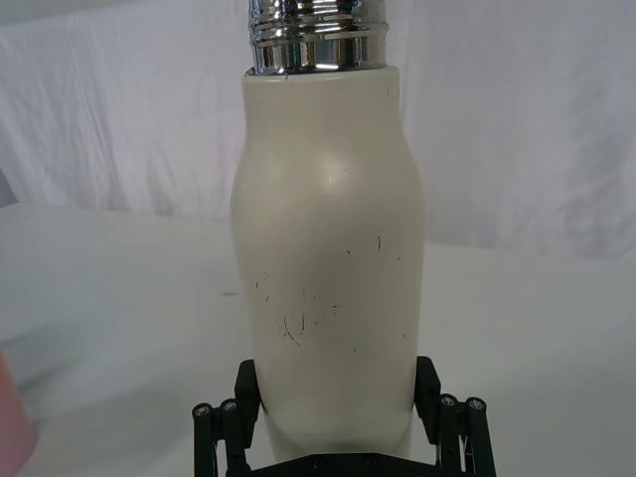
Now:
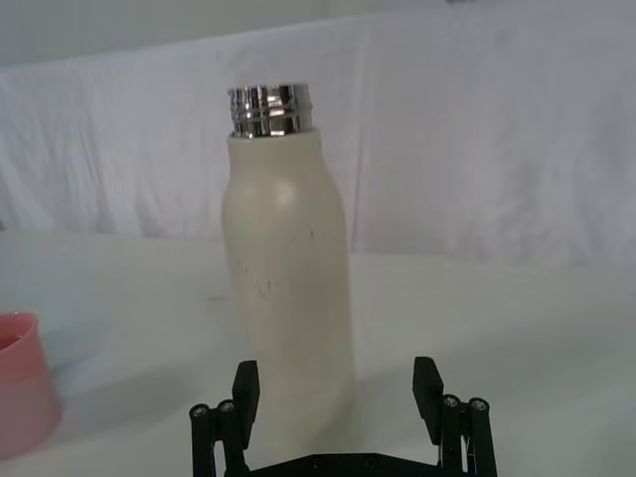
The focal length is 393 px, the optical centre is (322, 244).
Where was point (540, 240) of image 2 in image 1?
[616, 235]
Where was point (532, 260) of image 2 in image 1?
[603, 258]
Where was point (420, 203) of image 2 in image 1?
[471, 186]
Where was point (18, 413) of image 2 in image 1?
out of view
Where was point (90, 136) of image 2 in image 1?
[99, 102]
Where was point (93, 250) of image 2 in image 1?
[102, 228]
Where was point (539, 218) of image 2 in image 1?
[618, 208]
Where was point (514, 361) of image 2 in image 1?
[607, 398]
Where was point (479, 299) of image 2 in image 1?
[547, 307]
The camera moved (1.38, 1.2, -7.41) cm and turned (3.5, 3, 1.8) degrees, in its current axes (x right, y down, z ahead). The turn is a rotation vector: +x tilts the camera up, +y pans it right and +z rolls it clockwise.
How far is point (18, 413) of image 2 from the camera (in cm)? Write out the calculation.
Match in image 1: out of view, so can't triangulate
Estimated depth ≈ 26.7 cm
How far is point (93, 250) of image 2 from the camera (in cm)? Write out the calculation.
Match in image 1: (102, 228)
Lens distortion: small
Corrected for the turn = (102, 228) rotated by (-3.5, -3, -1.8) degrees = (74, 259)
Parallax in x = 74 − 93 = -19 px
Pixels from centre = 74 − 322 = -248 px
Depth = (focal length × move right − pixels from centre × move ahead) ÷ parallax = (393 × 1.38 − (-248) × (-7.41)) ÷ (-19) = (542.34 − 1837.68) ÷ (-19) = -1295.34 ÷ (-19) = 68.2 cm
